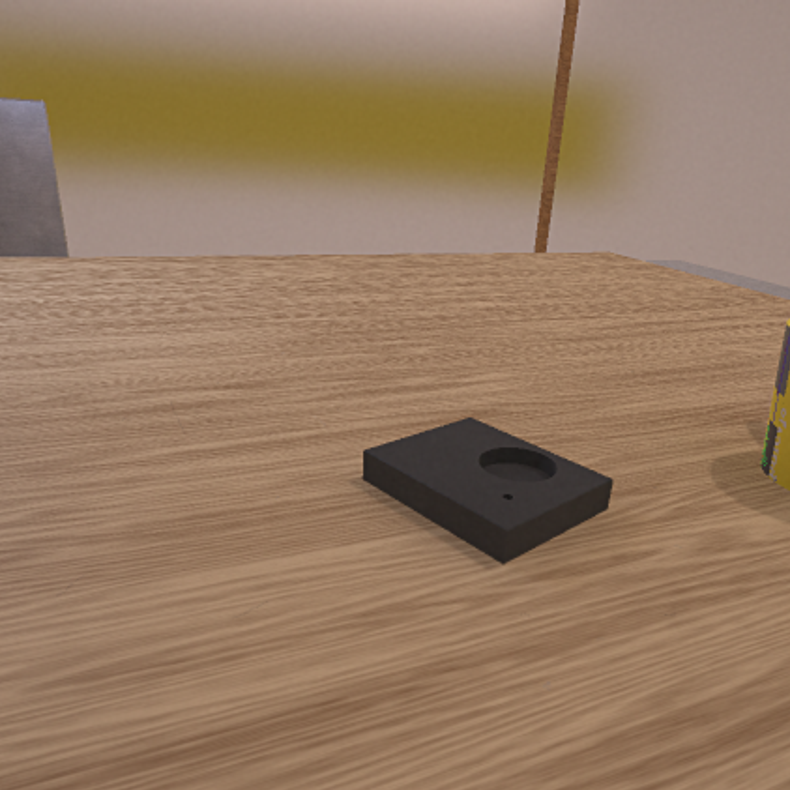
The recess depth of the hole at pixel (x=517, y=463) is 8 mm.
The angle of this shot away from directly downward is 70°.
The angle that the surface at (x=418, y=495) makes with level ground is 89°.
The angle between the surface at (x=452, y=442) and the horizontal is 0°.
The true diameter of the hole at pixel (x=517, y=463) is 35 mm.
